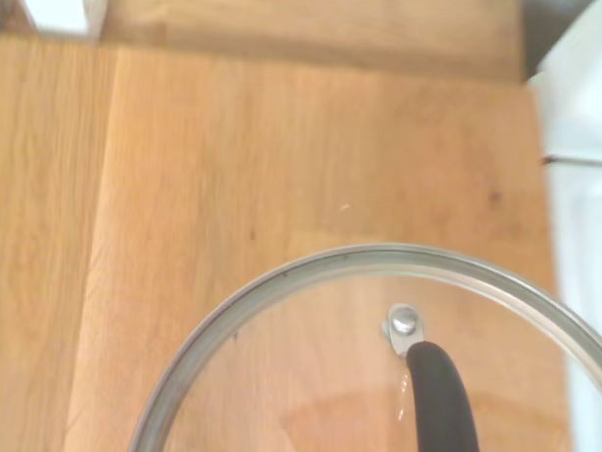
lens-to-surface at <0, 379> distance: 27.5 centimetres
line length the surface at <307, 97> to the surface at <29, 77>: 15.1 centimetres
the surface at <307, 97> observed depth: 34.6 centimetres
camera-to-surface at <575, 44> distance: 34.9 centimetres
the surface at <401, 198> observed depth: 33.6 centimetres
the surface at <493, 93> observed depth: 36.5 centimetres
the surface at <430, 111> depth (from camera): 35.6 centimetres
